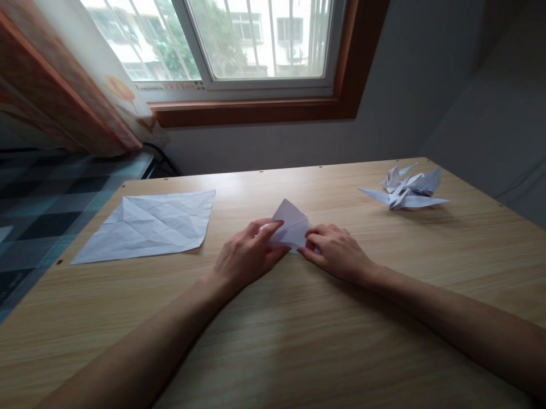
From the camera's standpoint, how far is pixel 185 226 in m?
0.390

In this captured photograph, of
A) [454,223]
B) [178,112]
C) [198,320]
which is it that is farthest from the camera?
[178,112]

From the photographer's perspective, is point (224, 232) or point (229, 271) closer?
point (229, 271)

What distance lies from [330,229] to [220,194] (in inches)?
11.83

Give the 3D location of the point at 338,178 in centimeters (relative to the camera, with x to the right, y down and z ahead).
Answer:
(18.3, -9.5, 48.5)

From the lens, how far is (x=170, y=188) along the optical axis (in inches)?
19.51

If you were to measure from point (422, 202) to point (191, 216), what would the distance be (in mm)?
490

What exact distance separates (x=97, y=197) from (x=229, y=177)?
1.486ft

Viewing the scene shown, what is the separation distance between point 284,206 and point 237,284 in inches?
6.50

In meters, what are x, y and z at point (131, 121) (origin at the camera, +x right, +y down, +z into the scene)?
(-0.556, -0.438, 0.809)

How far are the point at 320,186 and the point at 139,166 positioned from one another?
0.767 meters

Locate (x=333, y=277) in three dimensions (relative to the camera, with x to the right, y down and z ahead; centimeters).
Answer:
(9.5, 15.3, 27.3)

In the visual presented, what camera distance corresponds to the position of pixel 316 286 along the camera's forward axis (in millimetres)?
268

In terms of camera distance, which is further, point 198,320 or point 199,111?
point 199,111

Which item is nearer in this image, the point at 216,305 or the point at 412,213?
the point at 216,305

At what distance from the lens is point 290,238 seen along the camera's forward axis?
34.5 cm

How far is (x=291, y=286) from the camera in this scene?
27.6cm

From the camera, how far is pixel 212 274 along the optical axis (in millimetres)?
267

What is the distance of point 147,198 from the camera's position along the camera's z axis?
468mm

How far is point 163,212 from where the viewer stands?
1.394 feet

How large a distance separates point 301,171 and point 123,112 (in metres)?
0.771

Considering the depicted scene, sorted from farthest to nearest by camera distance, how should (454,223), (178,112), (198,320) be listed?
1. (178,112)
2. (454,223)
3. (198,320)

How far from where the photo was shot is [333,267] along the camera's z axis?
0.844 ft
